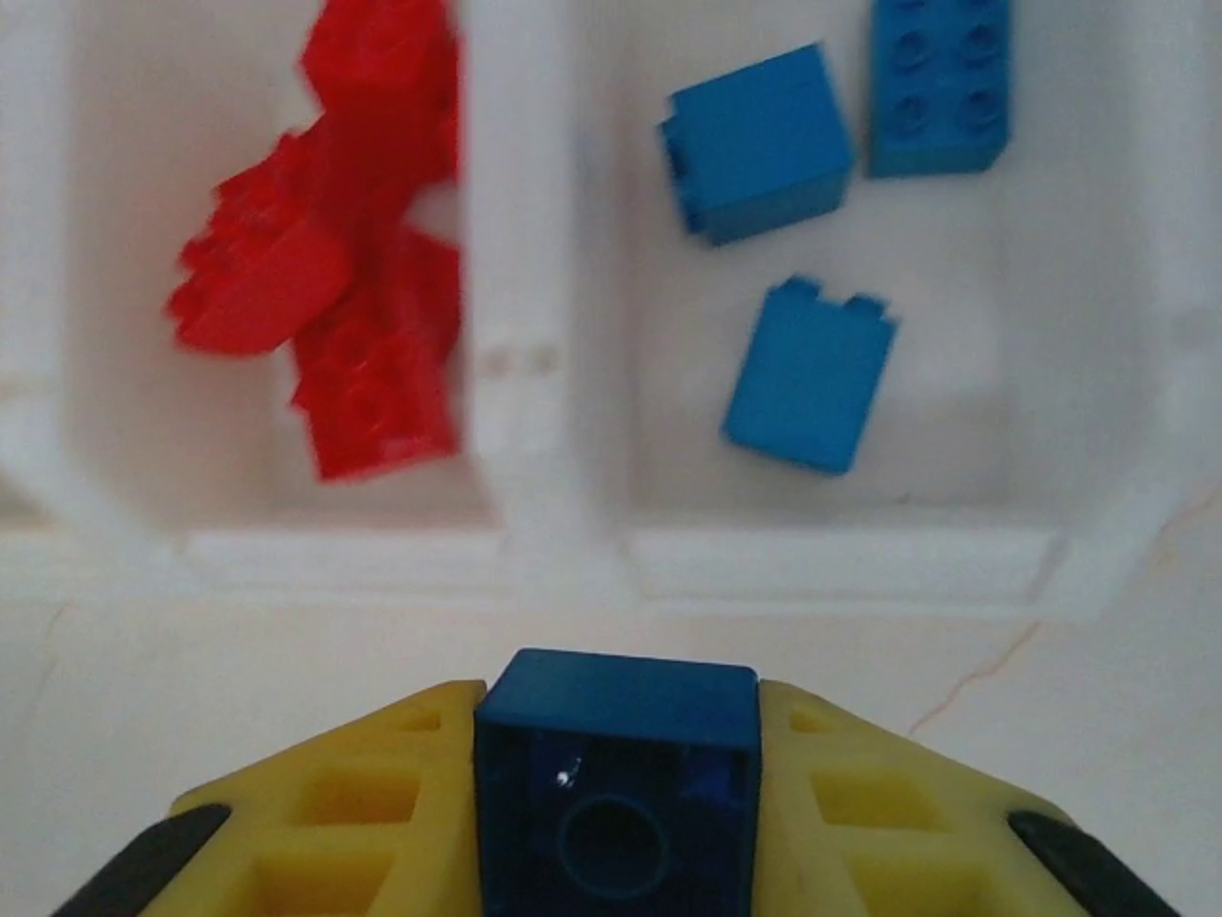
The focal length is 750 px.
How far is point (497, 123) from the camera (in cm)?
14.8
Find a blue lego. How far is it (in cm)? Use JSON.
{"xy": [617, 765], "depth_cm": 7.7}
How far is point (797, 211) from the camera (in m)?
0.198
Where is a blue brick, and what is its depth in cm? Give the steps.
Position in the image: (940, 52)
Opposite edges: (872, 87), (1008, 89)
Size in the image = sqrt((1008 - 872)**2 + (89 - 87)**2) = 136 px
Physical size ~ 3.2 cm
Depth = focal length * physical size / size in the image = 750 * 3.2 / 136 = 17.6 cm
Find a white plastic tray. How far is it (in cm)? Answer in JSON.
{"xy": [1051, 281], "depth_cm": 16.4}
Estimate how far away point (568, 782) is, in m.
0.078
